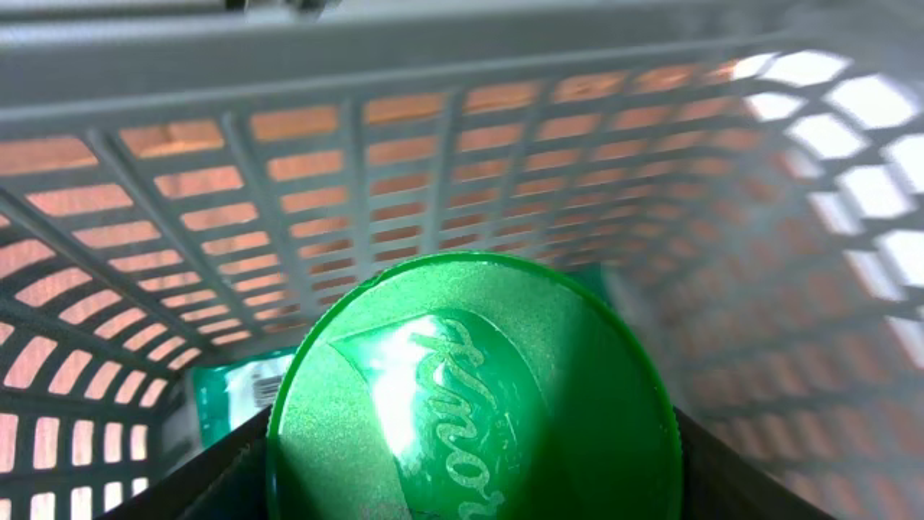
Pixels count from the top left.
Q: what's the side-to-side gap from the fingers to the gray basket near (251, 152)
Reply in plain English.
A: Just about 7.1 centimeters to the left.
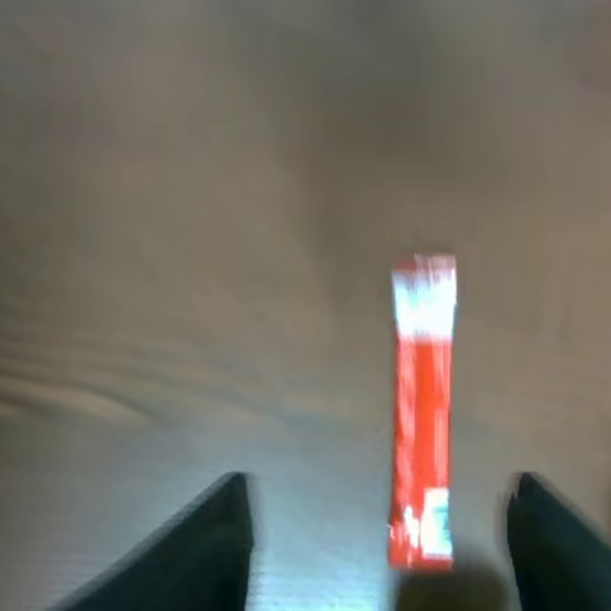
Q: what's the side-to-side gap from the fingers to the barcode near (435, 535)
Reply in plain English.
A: Just about 3.1 centimeters to the right.
